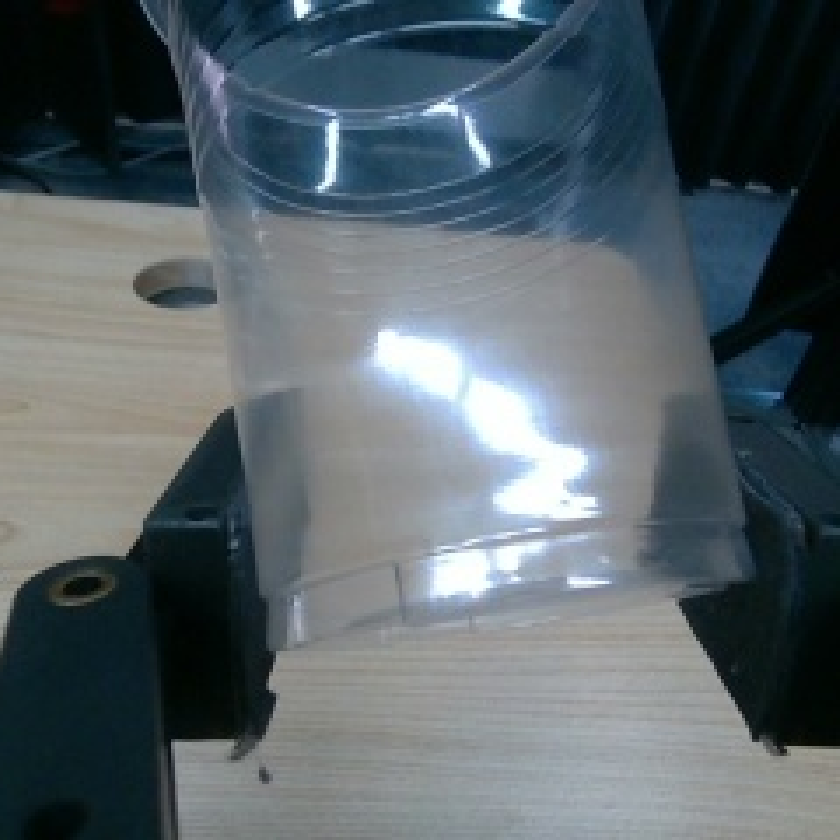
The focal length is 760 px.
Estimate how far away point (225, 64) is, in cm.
7.9
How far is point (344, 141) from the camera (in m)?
0.07
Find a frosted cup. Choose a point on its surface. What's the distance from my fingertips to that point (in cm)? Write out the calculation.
Where the fingertips would meet: pixel (464, 462), depth ≈ 11.2 cm
Frosted cup: pixel (481, 411), depth ≈ 7.0 cm
Forward = object depth - fingertip depth = 7.0 - 11.2 = -4.2 cm
Right of the fingertips ≈ -0.2 cm
Down from the fingertips ≈ -0.7 cm
Total distance = sqrt(forward^2 + right^2 + down^2) = sqrt((-4.2)^2 + (-0.2)^2 + (-0.7)^2) = 4.3 cm
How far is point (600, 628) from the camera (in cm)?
24.5
